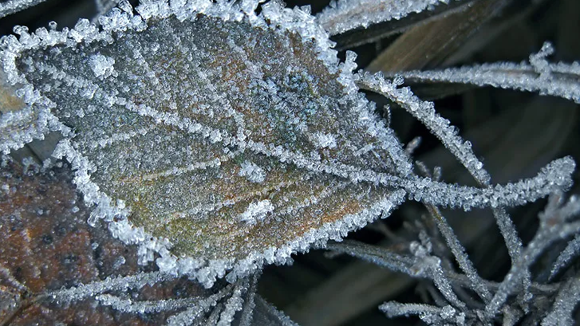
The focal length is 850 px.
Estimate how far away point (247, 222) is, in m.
0.089
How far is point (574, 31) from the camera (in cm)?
11.7
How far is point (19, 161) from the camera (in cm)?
9.3
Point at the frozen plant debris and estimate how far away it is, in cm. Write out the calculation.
Position in the image: (231, 131)
Opposite edges: (4, 67), (562, 186)
Apparent span = √((562 - 4)² + (186 - 67)²) = 571 px
Actual span ≈ 6.0 cm
Distance = focal length × actual span / apparent span = 850 × 6.0 / 571 = 8.9 cm
